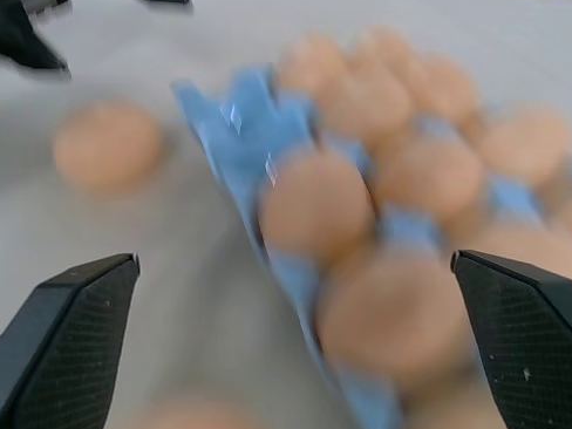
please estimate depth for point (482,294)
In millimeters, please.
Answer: The depth is 92 millimeters.
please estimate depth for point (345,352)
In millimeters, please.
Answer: The depth is 142 millimeters.
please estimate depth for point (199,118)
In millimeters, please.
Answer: The depth is 236 millimeters.
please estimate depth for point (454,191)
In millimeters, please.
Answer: The depth is 185 millimeters.
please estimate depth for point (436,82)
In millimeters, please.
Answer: The depth is 238 millimeters.
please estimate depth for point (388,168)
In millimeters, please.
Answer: The depth is 192 millimeters.
